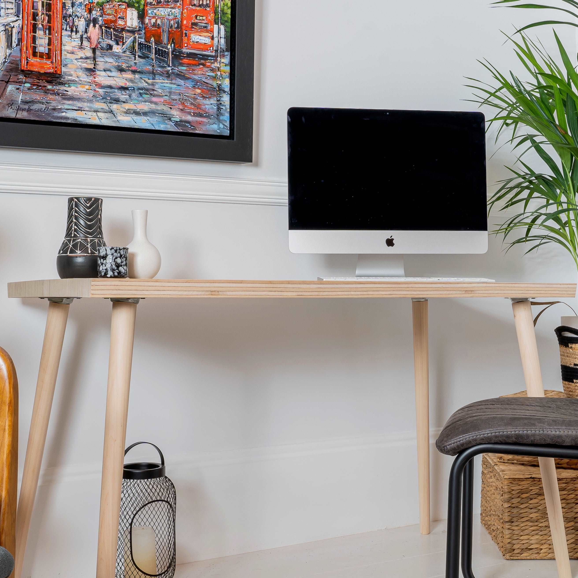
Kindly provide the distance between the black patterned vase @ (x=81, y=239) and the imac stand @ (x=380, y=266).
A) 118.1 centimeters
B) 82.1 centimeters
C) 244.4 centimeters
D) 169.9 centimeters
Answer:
B
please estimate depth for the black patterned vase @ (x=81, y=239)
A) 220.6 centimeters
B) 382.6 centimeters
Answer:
A
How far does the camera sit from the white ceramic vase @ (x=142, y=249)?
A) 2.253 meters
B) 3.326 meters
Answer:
A
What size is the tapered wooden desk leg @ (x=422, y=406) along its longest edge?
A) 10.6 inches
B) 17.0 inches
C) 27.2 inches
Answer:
C
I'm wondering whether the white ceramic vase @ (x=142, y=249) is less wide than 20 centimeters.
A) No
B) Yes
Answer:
B
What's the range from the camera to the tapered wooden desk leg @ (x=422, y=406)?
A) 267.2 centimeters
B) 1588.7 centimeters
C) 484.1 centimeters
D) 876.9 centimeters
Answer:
A
